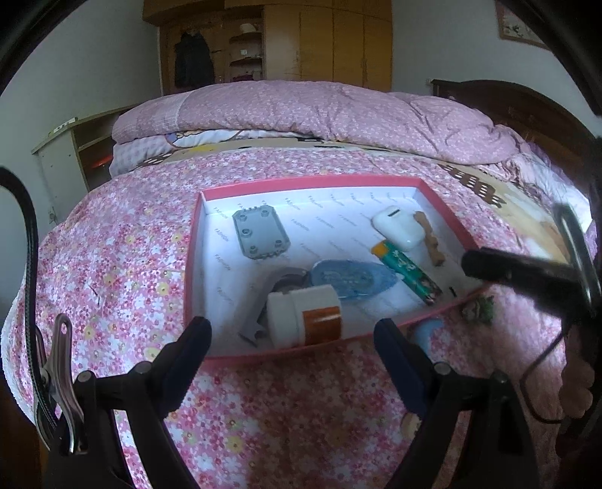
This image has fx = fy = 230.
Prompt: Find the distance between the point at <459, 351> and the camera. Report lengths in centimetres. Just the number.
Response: 15.3

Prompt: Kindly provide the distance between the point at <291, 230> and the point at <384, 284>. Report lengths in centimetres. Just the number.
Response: 10.6

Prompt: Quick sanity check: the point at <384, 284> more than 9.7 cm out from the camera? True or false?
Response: true

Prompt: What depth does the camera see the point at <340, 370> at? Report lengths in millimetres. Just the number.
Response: 150

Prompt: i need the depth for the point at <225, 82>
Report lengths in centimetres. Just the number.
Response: 238.7

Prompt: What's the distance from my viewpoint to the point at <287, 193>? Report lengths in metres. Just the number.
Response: 0.252

